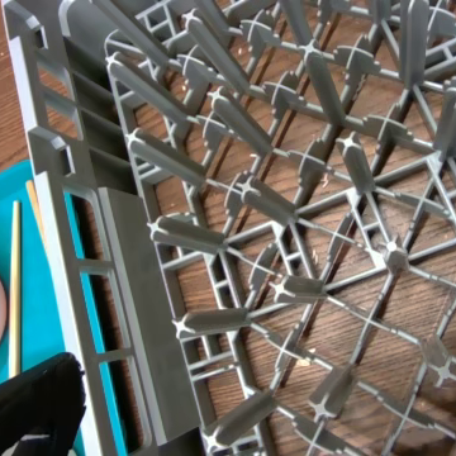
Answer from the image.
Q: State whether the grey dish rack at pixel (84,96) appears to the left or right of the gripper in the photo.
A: left
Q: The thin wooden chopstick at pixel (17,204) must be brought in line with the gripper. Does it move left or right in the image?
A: right
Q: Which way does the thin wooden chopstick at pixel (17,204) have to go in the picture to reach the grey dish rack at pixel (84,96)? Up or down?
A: up
